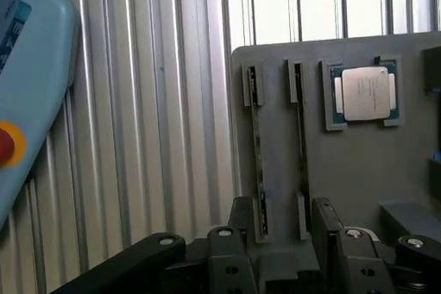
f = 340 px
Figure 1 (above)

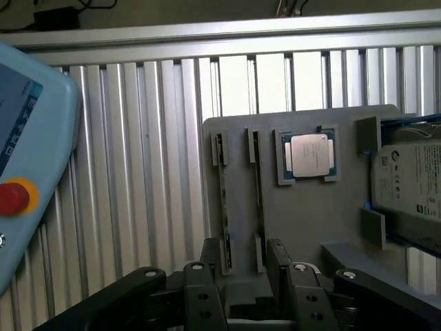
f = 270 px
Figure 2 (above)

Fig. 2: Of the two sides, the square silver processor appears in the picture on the right.
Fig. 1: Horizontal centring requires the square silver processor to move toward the left.
